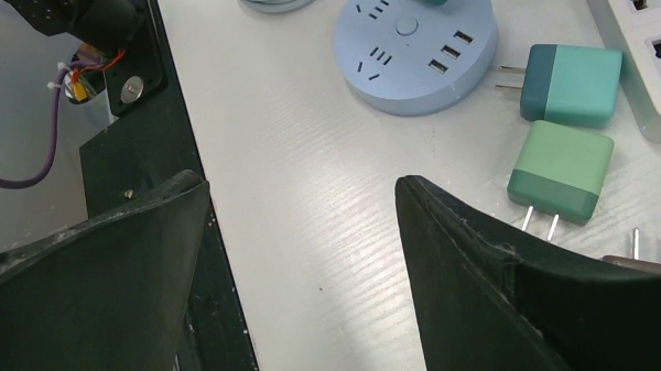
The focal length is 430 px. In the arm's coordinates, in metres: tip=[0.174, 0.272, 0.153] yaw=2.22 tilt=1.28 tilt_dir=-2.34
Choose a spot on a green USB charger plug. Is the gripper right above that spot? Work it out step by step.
Green USB charger plug: at (570, 87)
Spot straight below the gripper: (407, 235)
Offset right in the picture ~ 0.102 m
Offset up in the picture ~ 0.070 m
Picture right, in the arm's axes = (cos(yaw), sin(yaw)) = (cos(2.22), sin(2.22)) = (-0.605, 0.797)
Picture up, in the arm's axes = (-sin(yaw), cos(yaw)) = (-0.797, -0.605)
Move = offset right * picture right + offset up * picture up = 0.102 * (-0.605, 0.797) + 0.070 * (-0.797, -0.605) = (-0.117, 0.039) m
New position = tip + move = (0.174, 0.272) + (-0.117, 0.039) = (0.057, 0.311) m
Length of the move = sqrt((-0.117)**2 + 0.039**2) = 0.123 m
Lined up (within 0.02 m)? 0.123 >= 0.02, so no
